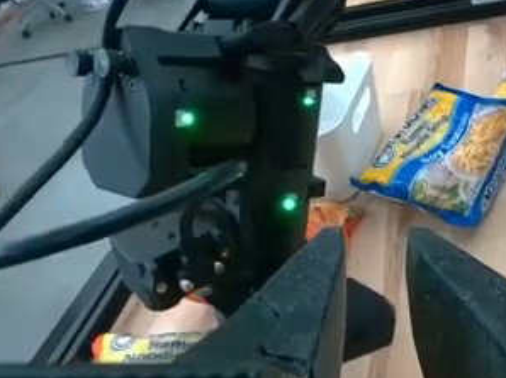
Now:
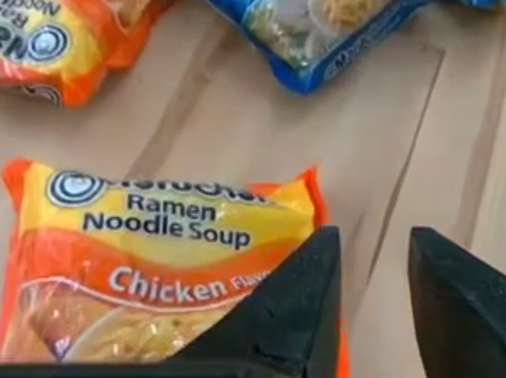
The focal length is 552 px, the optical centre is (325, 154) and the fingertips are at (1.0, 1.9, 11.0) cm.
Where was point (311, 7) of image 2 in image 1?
[452, 168]
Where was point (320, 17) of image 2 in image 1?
[461, 172]
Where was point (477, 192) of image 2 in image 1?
out of view
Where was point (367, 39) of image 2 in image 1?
[500, 173]
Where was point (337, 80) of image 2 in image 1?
[492, 209]
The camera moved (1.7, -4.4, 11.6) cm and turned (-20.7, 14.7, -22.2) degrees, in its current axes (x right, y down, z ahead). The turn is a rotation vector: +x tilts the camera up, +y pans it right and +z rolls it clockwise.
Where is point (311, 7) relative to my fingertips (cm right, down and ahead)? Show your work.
Same point in image 1: (452, 168)
Lens distortion: small
Without the rotation = (452, 168) rotated by (20.7, -14.7, 22.2) degrees = (337, -11)
Parallax in x = 337 − 311 = 26 px
Pixels from centre = 337 − 325 = 12 px
Depth = (focal length × move right − pixels from centre × move ahead) ÷ parallax = (552 × 1.7 − 12 × 11.6) ÷ 26 = (938.4 − 139.2) ÷ 26 = 799.2 ÷ 26 = 30.7 cm
Right of the camera = (x − centre x) × depth ÷ focal length = (311 − 325) × 30.7 ÷ 552 = -0.8 cm
Down from the camera = (y − centre y) × depth ÷ focal length = (7 − 154) × 30.7 ÷ 552 = -8.2 cm
Offset = (right, down, depth) − fingertips = (-0.8, -8.2, 30.7) − (1.0, 1.9, 11.0) = (-1.8, -10.1, 19.7) cm
Between the fingers? no
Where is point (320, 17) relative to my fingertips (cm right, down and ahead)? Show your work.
Same point in image 1: (461, 172)
Lens distortion: small
Without the rotation = (461, 172) rotated by (20.7, -14.7, 22.2) degrees = (343, -3)
Parallax in x = 343 − 320 = 23 px
Pixels from centre = 343 − 325 = 18 px
Depth = (focal length × move right − pixels from centre × move ahead) ÷ parallax = (552 × 1.7 − 18 × 11.6) ÷ 23 = (938.4 − 208.8) ÷ 23 = 729.6 ÷ 23 = 31.7 cm
Right of the camera = (x − centre x) × depth ÷ focal length = (320 − 325) × 31.7 ÷ 552 = -0.3 cm
Down from the camera = (y − centre y) × depth ÷ focal length = (17 − 154) × 31.7 ÷ 552 = -7.9 cm
Offset = (right, down, depth) − fingertips = (-0.3, -7.9, 31.7) − (1.0, 1.9, 11.0) = (-1.3, -9.8, 20.7) cm
Between the fingers? no
